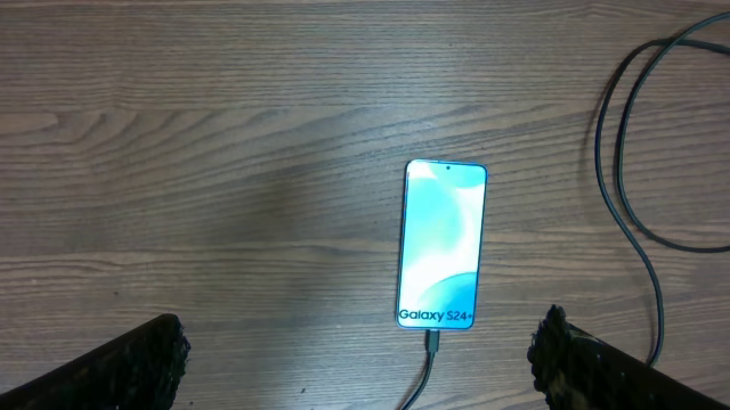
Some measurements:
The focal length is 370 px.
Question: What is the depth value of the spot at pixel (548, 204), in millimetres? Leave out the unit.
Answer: 358

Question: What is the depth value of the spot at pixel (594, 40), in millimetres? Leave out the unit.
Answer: 347

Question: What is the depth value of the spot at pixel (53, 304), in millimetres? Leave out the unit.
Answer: 329

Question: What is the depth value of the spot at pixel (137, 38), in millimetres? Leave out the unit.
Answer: 316

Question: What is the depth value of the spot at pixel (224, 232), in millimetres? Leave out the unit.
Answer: 336

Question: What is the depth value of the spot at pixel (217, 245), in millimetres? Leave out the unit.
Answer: 336

